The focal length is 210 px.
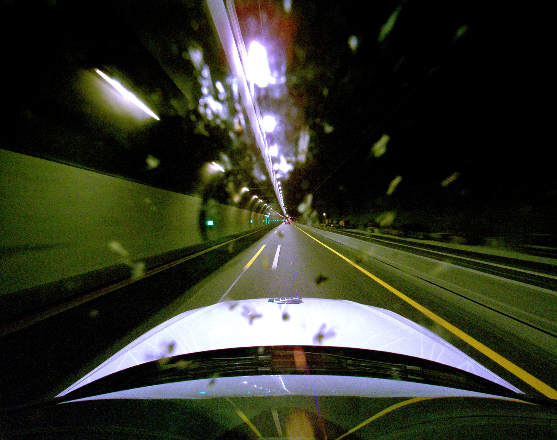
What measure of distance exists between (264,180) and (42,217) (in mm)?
15078

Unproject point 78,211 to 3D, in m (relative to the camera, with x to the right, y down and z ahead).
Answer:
(-5.94, -0.20, 6.07)

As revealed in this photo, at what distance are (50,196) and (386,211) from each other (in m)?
24.1

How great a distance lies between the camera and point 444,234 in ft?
40.7

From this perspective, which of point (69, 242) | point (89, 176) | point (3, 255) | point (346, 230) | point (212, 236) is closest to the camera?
point (3, 255)

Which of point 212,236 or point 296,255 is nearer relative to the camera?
point 296,255

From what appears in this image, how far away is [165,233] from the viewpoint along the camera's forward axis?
1042 centimetres

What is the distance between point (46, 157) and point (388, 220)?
78.5 feet

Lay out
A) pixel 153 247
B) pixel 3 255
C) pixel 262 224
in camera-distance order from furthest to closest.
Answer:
1. pixel 262 224
2. pixel 153 247
3. pixel 3 255

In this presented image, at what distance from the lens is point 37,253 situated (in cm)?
501

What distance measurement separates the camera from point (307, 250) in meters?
10.4

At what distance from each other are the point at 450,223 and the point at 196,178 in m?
16.4

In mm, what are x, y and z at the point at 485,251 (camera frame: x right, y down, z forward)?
(9011, 1431, 9236)

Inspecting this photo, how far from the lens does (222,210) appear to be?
19464 millimetres

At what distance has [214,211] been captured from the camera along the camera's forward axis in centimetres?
1759

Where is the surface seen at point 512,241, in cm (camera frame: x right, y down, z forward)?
(1051, 101, 953)

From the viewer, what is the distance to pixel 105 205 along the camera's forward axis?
694 centimetres

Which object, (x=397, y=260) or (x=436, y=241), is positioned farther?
(x=436, y=241)

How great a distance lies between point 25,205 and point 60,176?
1.01 metres

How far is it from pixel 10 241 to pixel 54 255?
35.5 inches

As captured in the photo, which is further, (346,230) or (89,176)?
(346,230)

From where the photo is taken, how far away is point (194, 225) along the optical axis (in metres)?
13.8

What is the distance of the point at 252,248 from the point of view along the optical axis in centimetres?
1137
